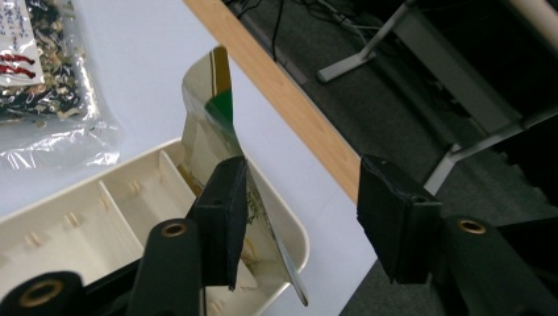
What's farther from the viewpoint: the point at column 336, row 181 or the point at column 286, row 227? Use a full sentence.

Out of the point at column 336, row 181 and the point at column 286, row 227, the one further from the camera is the point at column 336, row 181.

The point at column 82, row 74 or the cream tray at column 79, row 217, farther from camera? Use a full sentence.

As for the point at column 82, row 74 and the cream tray at column 79, row 217, the farther away is the point at column 82, row 74.

Distance from camera: which is greater, the point at column 336, row 59 or the point at column 125, row 242? Use a full sentence.

Of the point at column 336, row 59 and the point at column 125, row 242, the one sitting further away is the point at column 336, row 59.

Say the depth of the point at column 391, row 149. Round it. Use a full sentence.

The point at column 391, row 149 is at a depth of 144 centimeters.

Tell me how far into the scene the point at column 266, row 15 sits, measured from the camera. Round it. Use a full sentence.

From where the picture was taken, the point at column 266, row 15 is about 150 centimeters away.

